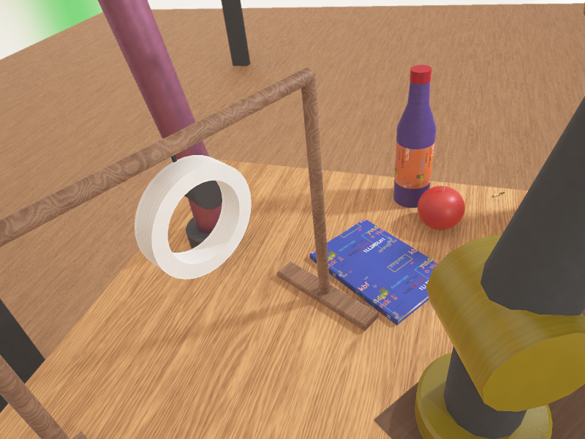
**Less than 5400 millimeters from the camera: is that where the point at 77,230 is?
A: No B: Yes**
B

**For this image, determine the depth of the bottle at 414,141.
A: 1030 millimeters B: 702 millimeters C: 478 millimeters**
B

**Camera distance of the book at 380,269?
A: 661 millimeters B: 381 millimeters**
A

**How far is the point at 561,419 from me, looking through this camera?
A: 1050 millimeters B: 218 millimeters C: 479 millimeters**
C

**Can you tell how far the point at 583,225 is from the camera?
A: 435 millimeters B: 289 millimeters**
B

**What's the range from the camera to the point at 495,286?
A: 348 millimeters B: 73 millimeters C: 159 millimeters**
A

